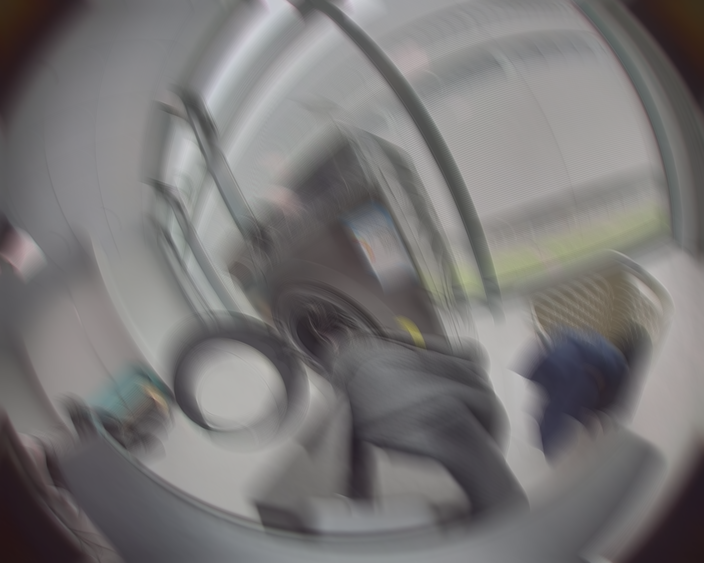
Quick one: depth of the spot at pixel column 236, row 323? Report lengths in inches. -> 20.3 inches
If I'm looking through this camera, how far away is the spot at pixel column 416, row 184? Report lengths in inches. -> 18.5 inches
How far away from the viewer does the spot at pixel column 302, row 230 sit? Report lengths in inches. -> 13.1 inches
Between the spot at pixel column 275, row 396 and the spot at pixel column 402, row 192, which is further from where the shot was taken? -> The spot at pixel column 275, row 396
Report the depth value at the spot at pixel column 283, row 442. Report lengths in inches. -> 29.2 inches
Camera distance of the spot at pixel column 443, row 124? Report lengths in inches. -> 27.1 inches
